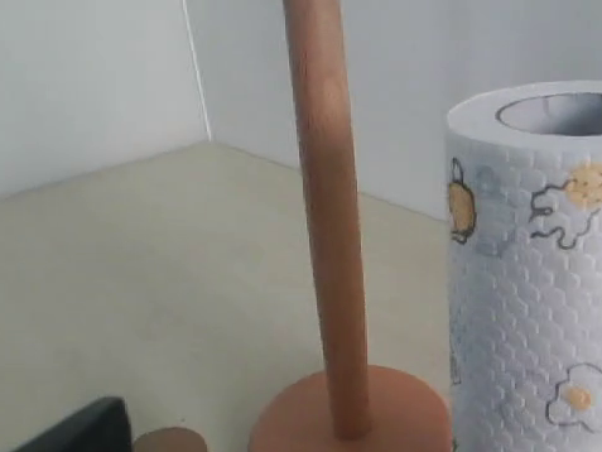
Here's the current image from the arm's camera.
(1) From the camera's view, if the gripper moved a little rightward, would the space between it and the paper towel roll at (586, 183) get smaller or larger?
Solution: smaller
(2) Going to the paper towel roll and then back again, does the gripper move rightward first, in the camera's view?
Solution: yes
